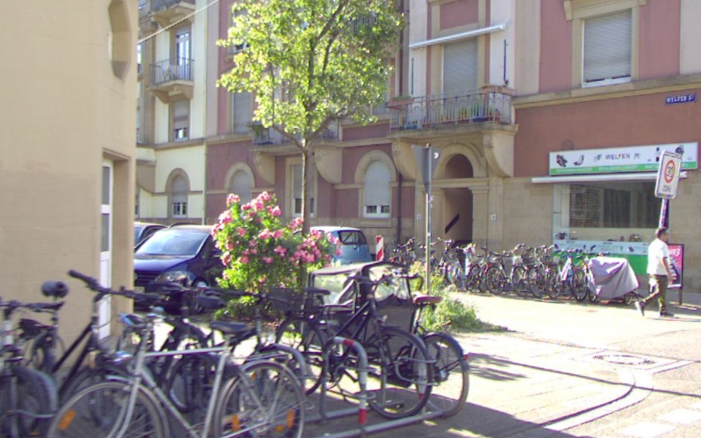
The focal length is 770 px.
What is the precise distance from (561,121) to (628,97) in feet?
6.26

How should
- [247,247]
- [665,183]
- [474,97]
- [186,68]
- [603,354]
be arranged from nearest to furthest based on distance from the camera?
[603,354]
[247,247]
[665,183]
[474,97]
[186,68]

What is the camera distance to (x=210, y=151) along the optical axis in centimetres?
3312

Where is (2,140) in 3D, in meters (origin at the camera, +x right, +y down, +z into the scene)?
(-3.19, -0.70, 6.81)

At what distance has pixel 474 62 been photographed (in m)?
23.8

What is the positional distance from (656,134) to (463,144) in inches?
217

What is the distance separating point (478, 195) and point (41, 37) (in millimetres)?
17597

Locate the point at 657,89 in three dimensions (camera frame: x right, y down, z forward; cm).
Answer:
(751, -307, 2013)

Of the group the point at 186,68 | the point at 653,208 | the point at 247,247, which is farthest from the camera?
the point at 186,68

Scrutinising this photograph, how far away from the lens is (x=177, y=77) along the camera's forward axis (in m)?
33.3

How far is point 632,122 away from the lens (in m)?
20.5

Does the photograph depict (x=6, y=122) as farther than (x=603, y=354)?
No

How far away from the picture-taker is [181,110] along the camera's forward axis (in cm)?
3495

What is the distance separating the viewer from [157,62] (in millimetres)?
35713

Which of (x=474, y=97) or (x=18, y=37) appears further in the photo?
(x=474, y=97)

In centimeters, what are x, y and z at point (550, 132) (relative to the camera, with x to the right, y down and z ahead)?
(544, -230, 2209)

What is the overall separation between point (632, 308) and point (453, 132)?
9622 mm

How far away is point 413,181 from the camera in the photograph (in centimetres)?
2535

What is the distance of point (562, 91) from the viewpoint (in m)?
21.7

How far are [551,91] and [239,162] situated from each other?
14102 millimetres

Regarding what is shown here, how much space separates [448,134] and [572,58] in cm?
418

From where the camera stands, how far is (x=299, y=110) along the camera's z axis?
11768mm

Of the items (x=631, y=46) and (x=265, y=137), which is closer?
(x=631, y=46)
